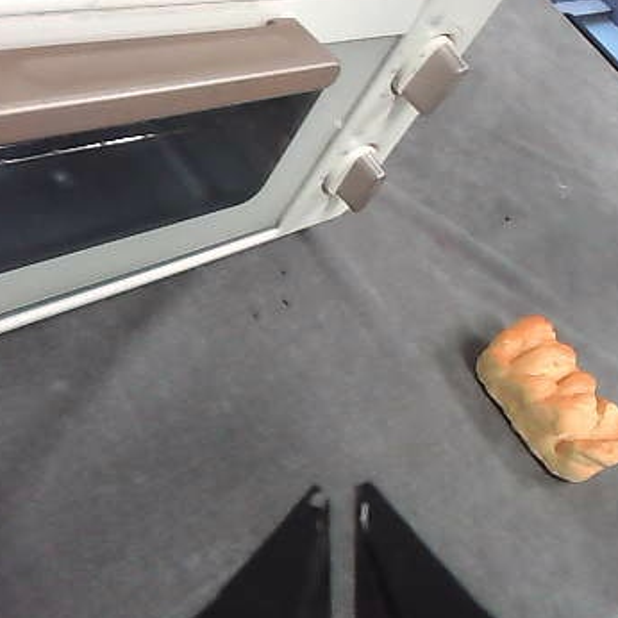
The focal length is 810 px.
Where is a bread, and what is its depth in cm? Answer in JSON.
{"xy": [558, 397], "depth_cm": 48.3}
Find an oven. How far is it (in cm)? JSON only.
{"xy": [83, 84], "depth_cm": 21.5}
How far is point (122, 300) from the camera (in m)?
0.423
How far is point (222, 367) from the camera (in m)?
0.431
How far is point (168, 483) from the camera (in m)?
0.378
